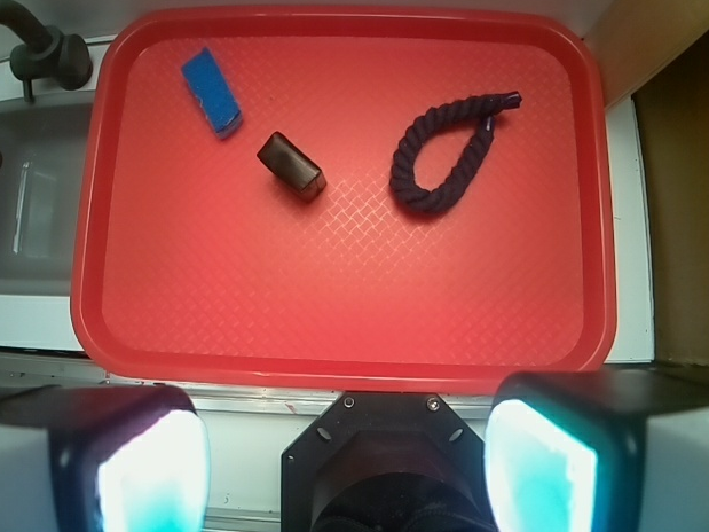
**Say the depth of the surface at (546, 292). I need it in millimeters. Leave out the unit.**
296

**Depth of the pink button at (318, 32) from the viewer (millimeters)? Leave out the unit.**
not visible

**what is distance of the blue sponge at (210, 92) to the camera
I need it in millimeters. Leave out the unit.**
294

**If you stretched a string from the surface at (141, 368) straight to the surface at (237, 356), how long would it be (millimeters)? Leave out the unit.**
73

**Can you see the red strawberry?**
no

